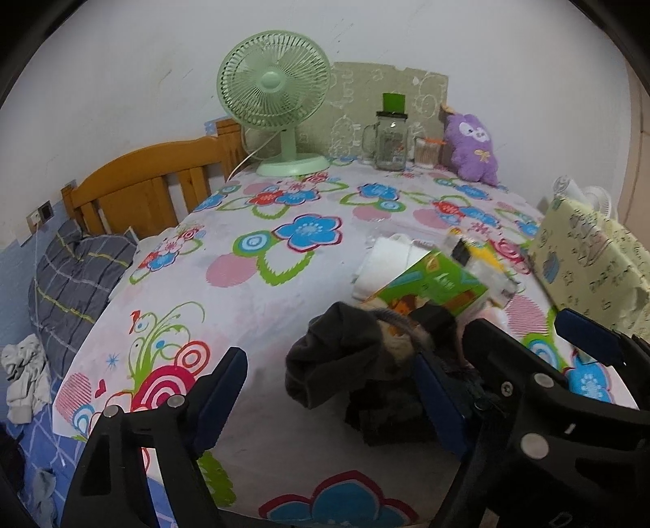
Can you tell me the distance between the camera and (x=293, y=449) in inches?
4.44

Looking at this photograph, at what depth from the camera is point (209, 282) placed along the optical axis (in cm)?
22.4

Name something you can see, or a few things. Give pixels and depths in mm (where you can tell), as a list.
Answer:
- grey pillow (69, 284)
- glass jar (390, 138)
- green fan (276, 94): 343 mm
- flowered table (264, 284): 219 mm
- wooden headboard (146, 191): 633 mm

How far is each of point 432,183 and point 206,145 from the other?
1.935 ft

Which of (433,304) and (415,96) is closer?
(433,304)

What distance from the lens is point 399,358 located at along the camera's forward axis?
130 millimetres

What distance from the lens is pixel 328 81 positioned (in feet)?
1.157

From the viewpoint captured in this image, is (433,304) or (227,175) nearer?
(433,304)

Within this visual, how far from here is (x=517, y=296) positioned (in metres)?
0.195

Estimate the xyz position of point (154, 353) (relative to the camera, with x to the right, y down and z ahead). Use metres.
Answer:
(-0.136, 0.055, 0.156)

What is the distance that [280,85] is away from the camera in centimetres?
33.1

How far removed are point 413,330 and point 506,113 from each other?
80.9cm

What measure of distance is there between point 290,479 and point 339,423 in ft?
0.140

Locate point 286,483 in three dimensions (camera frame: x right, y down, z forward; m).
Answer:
(-0.021, 0.102, 0.097)

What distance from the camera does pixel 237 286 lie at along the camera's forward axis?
21.8cm

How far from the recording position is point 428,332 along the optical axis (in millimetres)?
129

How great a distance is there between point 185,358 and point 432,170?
633mm

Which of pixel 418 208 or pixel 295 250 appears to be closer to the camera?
pixel 295 250
